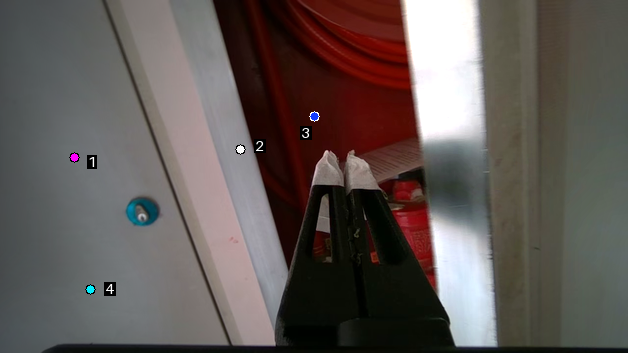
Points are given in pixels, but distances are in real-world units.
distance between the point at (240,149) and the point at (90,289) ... 445 mm.
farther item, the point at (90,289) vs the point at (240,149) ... The point at (90,289).
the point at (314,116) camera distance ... 500 mm.
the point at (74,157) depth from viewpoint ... 498 mm.
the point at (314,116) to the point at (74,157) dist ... 388 mm.
